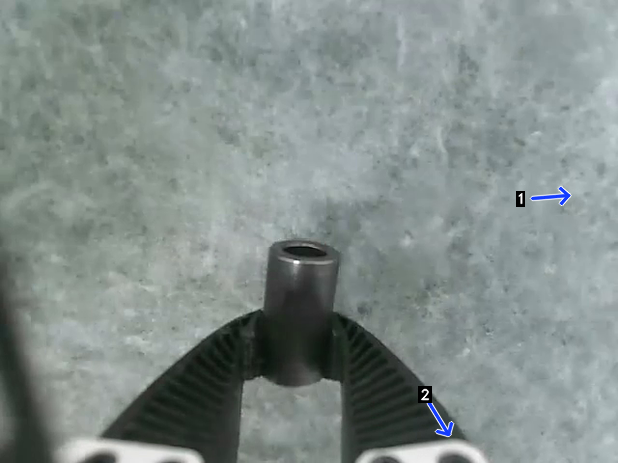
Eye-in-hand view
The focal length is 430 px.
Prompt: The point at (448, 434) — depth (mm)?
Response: 78 millimetres

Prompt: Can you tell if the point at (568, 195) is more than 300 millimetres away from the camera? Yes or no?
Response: no

